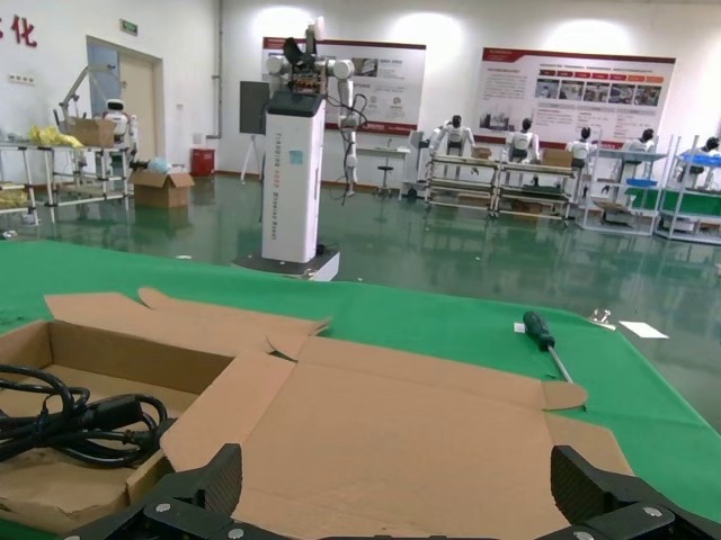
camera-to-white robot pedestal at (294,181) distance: 2.5 m
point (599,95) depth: 5.9 m
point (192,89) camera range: 6.4 m
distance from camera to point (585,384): 0.6 m
